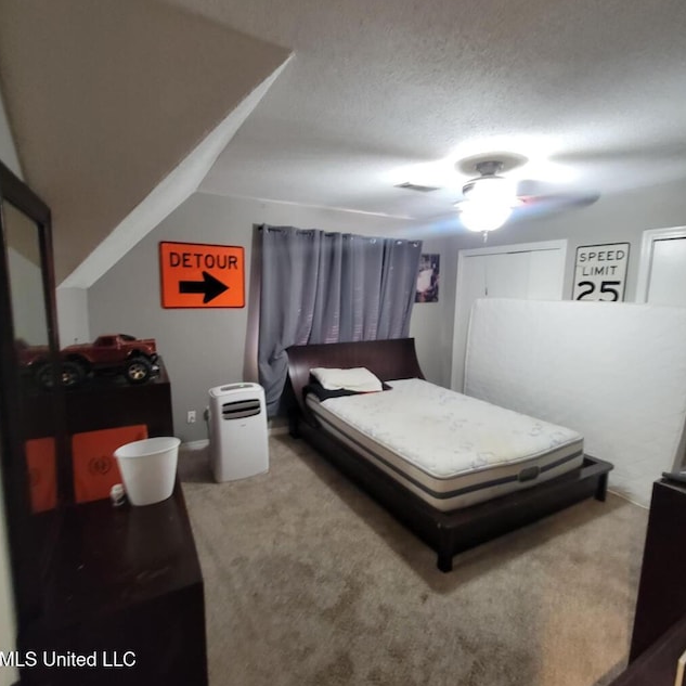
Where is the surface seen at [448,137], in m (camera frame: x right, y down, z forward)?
(0.53, -1.04, 1.86)

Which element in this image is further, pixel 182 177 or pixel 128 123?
pixel 182 177

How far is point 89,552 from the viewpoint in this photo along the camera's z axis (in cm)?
107

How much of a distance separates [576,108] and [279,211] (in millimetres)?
2537

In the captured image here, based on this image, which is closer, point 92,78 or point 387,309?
point 92,78

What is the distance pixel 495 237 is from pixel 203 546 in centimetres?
388

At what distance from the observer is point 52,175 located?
1264mm

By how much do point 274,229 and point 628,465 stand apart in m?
3.43

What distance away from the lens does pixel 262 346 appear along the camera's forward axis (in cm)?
353

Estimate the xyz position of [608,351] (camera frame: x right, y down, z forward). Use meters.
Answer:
(2.02, 0.07, 2.81)

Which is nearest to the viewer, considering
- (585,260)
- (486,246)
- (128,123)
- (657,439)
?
(128,123)

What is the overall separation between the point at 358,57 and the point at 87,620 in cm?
178

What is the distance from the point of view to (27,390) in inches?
35.7

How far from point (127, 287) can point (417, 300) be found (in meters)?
3.06

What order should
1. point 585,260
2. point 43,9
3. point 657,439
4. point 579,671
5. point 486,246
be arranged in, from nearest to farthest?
point 43,9
point 579,671
point 657,439
point 585,260
point 486,246

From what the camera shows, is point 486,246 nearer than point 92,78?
No

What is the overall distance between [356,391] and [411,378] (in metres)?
0.93

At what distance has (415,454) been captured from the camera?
2.25m

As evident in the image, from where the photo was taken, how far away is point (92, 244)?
1456 mm

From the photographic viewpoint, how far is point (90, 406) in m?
1.33

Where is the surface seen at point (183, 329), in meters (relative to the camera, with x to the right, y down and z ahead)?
(-1.42, -0.12, 3.28)

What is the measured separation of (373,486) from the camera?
8.26 ft

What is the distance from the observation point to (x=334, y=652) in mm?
1530
